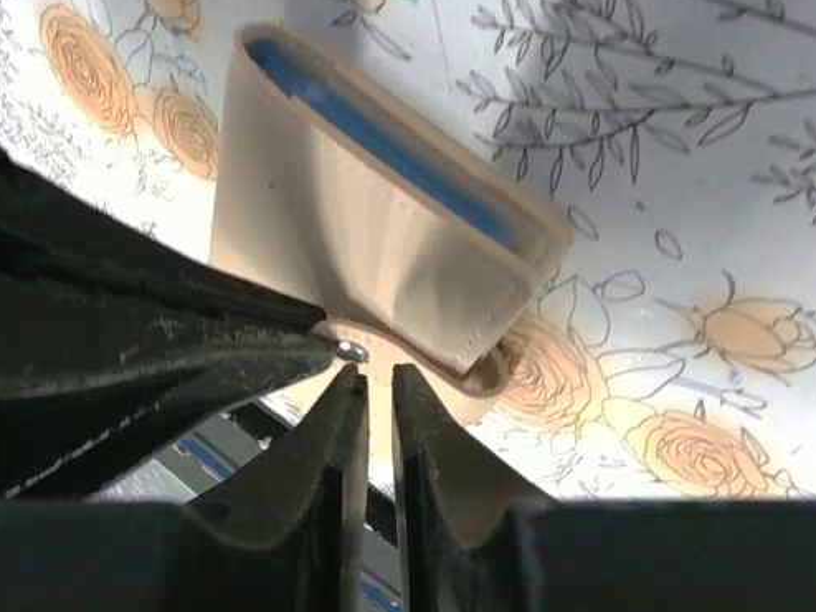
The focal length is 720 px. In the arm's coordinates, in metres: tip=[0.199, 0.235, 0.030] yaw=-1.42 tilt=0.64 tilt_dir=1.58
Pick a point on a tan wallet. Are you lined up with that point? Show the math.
Tan wallet: at (331, 230)
Going straight down, the gripper lands at: (416, 337)
Gap right in the image: about -0.021 m
Gap up in the image: about 0.020 m
Image right, in the arm's axes = (cos(yaw), sin(yaw)) = (cos(-1.42), sin(-1.42)) = (0.150, -0.989)
Image up, in the arm's axes = (-sin(yaw), cos(yaw)) = (0.989, 0.150)
Move = gap right * image right + gap up * image up = -0.021 * (0.150, -0.989) + 0.020 * (0.989, 0.150) = (0.017, 0.024) m
Goal = tip + move = (0.199, 0.235) + (0.017, 0.024) = (0.216, 0.259) m
Distance to move = sqrt(0.017^2 + 0.024^2) = 0.029 m
Lined up (within 0.02 m)? 0.029 >= 0.02, so no
